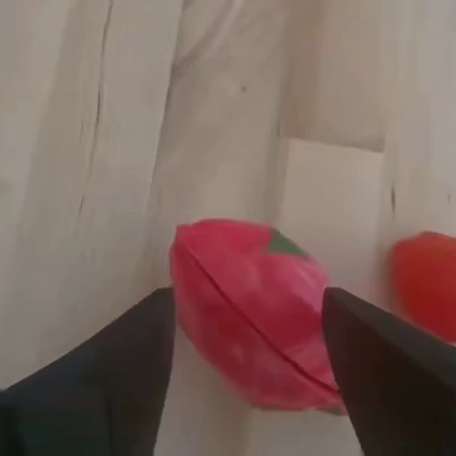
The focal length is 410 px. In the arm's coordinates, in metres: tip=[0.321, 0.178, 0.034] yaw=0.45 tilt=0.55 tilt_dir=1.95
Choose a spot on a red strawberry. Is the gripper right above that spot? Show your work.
Red strawberry: pixel (454, 285)
Spot straight below the gripper: (254, 300)
Offset right in the image ≈ 0.068 m
Offset up in the image ≈ 0.005 m
Image right, in the arm's axes = (cos(yaw), sin(yaw)) = (cos(0.45), sin(0.45)) = (0.900, 0.435)
Image up, in the arm's axes = (-sin(yaw), cos(yaw)) = (-0.435, 0.900)
Move = offset right * image right + offset up * image up = 0.068 * (0.900, 0.435) + 0.005 * (-0.435, 0.900) = (0.059, 0.034) m
Target = tip + move = (0.321, 0.178) + (0.059, 0.034) = (0.380, 0.212) m
Distance to move = sqrt(0.059^2 + 0.034^2) = 0.068 m
Lined up (within 0.02 m)? 0.068 >= 0.02, so no
